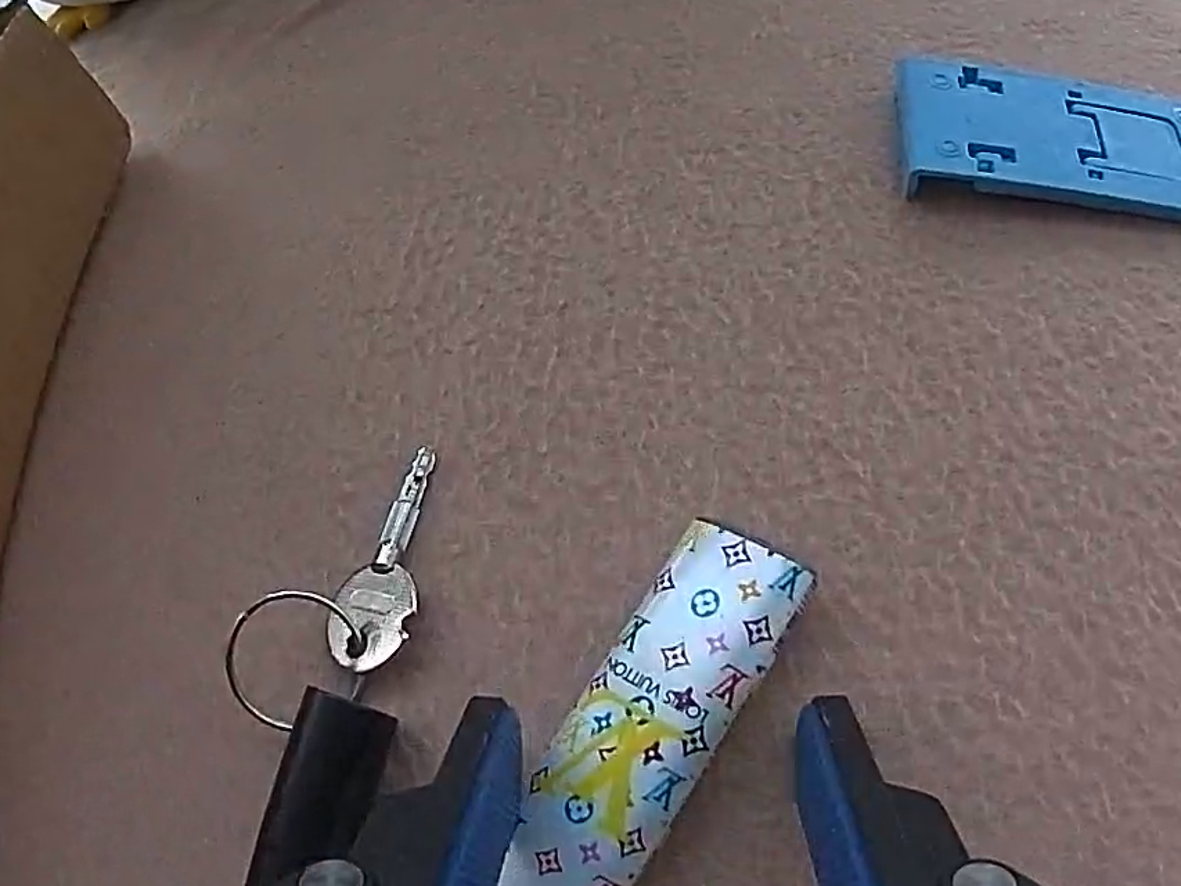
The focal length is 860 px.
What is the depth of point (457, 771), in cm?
9.9
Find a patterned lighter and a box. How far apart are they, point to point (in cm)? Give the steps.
Patterned lighter: at (623, 762), depth ≈ 11.5 cm
Box: at (8, 137), depth ≈ 15.7 cm
Difference in the image plane ≈ 20.6 cm
Depth difference = 15.7 - 11.5 = 4.2 cm
Distance = √(difference in the image plane² + depth difference²) = √(20.6² + 4.2²) = 21.0 cm
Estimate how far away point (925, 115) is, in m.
0.157
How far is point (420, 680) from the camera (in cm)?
13.9
